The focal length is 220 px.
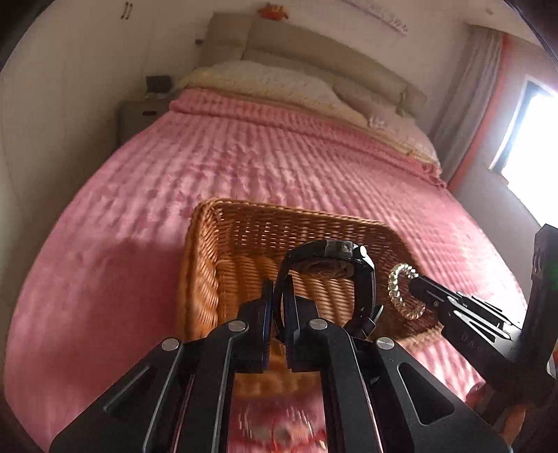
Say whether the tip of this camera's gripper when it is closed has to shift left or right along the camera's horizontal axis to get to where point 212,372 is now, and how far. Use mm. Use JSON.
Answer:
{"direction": "left", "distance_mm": 20}

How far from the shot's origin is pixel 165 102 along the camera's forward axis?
1058 millimetres

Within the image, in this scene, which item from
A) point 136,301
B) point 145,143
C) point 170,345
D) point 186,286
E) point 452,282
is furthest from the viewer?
point 145,143

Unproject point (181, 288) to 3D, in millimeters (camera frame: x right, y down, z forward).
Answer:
(-71, 42, 140)

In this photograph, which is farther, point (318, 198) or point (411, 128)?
point (411, 128)

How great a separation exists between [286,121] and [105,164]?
0.677 m

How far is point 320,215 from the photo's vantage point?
0.855 feet

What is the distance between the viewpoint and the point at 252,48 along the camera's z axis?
1037 millimetres

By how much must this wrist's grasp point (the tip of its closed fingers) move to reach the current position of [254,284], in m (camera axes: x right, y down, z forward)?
(-0.026, 0.023, 0.094)

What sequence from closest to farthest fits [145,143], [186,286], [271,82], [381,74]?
[186,286]
[145,143]
[271,82]
[381,74]

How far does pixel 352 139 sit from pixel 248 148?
0.573m

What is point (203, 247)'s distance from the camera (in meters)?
0.190

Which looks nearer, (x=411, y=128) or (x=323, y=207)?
(x=323, y=207)

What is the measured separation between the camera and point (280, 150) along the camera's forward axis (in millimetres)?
556

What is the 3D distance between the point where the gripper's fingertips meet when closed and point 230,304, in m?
0.092

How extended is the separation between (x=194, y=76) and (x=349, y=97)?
95.5cm

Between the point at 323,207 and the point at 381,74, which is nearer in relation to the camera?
the point at 323,207

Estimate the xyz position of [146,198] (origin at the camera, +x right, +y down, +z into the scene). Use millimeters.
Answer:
(-199, -48, 275)

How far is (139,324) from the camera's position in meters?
0.156

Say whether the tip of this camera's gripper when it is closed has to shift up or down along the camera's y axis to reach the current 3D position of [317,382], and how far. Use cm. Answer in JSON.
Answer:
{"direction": "down", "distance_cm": 6.8}

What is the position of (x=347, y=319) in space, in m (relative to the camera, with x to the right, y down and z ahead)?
(0.076, 0.098, 0.215)

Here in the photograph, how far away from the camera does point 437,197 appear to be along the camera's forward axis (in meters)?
0.835

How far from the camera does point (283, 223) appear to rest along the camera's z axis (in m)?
0.250

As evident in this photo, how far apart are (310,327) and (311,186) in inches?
15.63

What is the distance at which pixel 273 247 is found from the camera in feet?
0.851

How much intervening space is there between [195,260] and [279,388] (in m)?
0.114

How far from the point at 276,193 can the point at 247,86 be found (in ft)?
2.352
